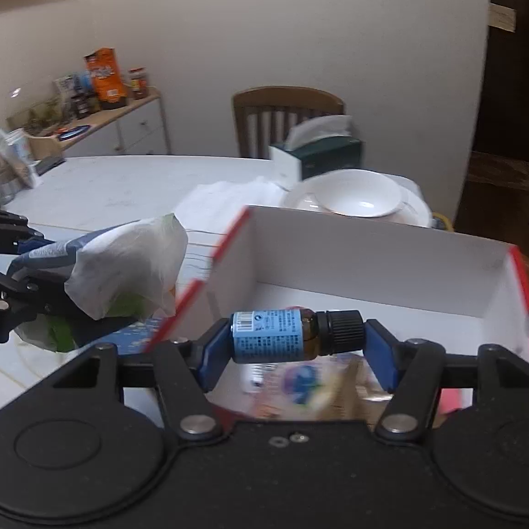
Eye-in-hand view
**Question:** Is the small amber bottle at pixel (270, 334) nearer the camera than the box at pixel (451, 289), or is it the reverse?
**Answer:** The small amber bottle.

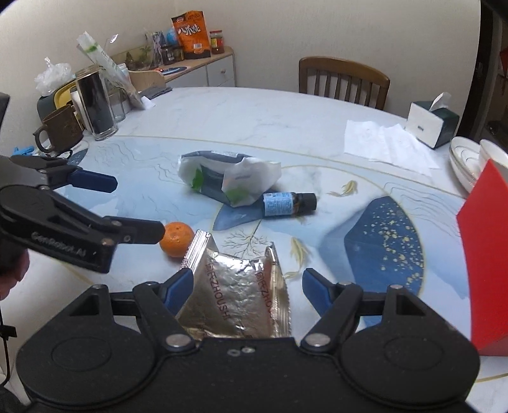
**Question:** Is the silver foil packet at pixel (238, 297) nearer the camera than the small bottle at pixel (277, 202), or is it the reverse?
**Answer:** The silver foil packet.

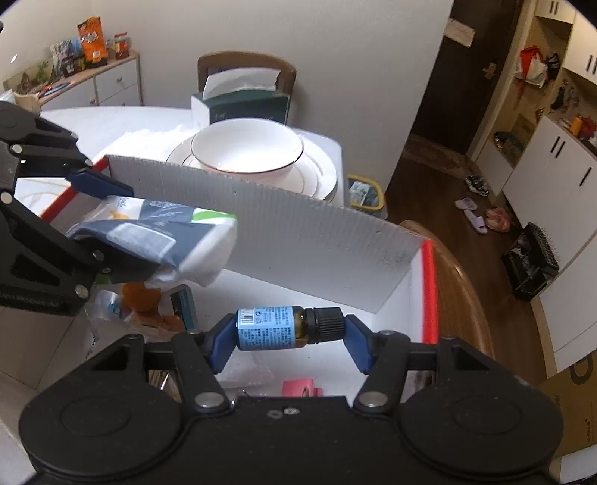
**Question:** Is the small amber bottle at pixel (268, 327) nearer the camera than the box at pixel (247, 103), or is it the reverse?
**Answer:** The small amber bottle.

